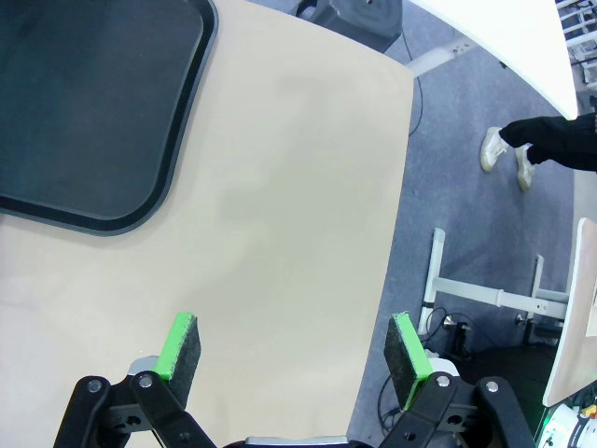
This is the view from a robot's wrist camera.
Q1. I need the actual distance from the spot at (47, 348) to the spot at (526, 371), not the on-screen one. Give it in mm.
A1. Approximately 1661 mm

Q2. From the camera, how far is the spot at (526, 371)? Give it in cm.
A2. Approximately 118.3 cm

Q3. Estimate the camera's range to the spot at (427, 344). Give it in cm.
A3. Approximately 144.2 cm

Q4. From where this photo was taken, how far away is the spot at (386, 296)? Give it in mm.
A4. Approximately 1336 mm

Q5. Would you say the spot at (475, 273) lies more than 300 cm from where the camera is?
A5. No

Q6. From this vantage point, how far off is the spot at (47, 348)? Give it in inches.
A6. Approximately 9.8 in

